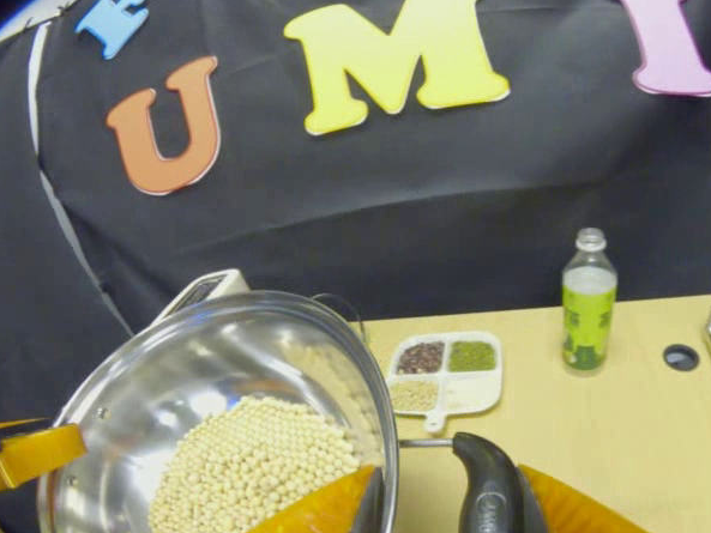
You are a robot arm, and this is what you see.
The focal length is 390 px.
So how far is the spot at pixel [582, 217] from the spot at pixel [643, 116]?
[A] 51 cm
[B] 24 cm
[B] 24 cm
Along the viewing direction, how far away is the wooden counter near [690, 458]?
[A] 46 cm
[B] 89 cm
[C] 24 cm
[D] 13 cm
[C] 24 cm
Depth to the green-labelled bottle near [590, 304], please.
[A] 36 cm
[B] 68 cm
[A] 36 cm
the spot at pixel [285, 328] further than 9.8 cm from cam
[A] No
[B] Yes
[B] Yes
